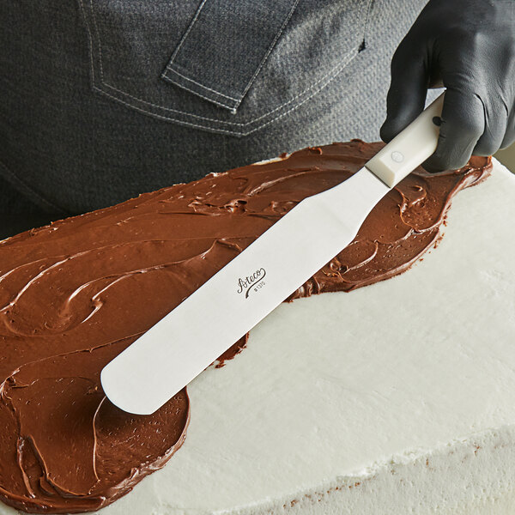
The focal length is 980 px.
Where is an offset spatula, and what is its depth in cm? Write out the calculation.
Pixel: (261, 277)
Opposite edges: (114, 403), (441, 110)
Size in the image = √((441 − 114)² + (403 − 110)²) = 439 px
Physical size ≈ 30.6 cm
Depth = focal length × physical size ÷ size in the image = 980 × 30.6 ÷ 439 = 68.3 cm
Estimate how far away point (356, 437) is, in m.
0.641
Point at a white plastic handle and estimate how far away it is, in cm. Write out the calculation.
Pixel: (408, 146)
Opposite edges: (380, 178), (444, 93)
Size in the image = √((444 − 380)² + (178 − 93)²) = 106 px
Physical size ≈ 8.0 cm
Depth = focal length × physical size ÷ size in the image = 980 × 8.0 ÷ 106 = 74.0 cm
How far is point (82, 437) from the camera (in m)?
0.624
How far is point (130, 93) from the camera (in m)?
0.908
